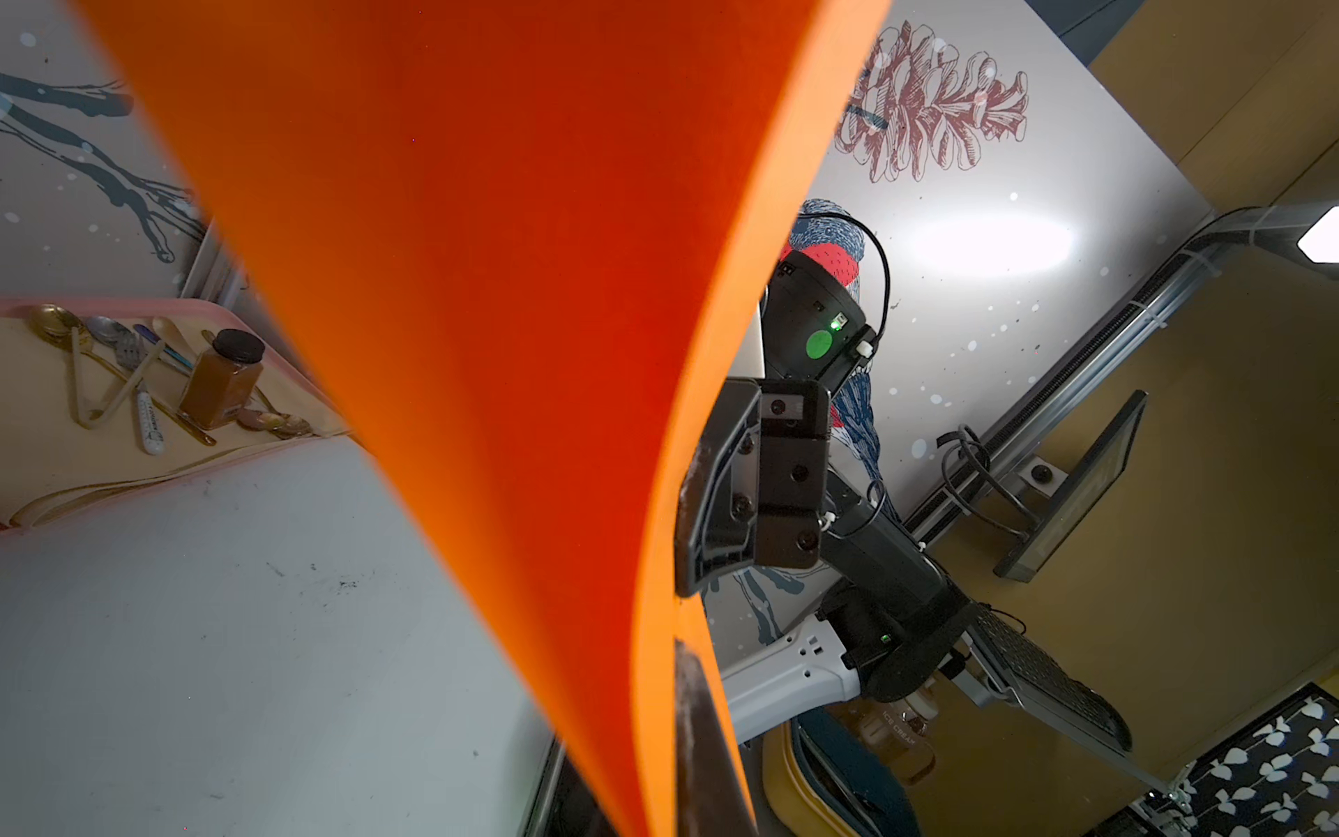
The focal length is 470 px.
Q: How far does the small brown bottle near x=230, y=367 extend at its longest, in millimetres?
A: 115 millimetres
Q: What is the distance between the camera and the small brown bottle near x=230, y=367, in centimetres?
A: 51.6 centimetres
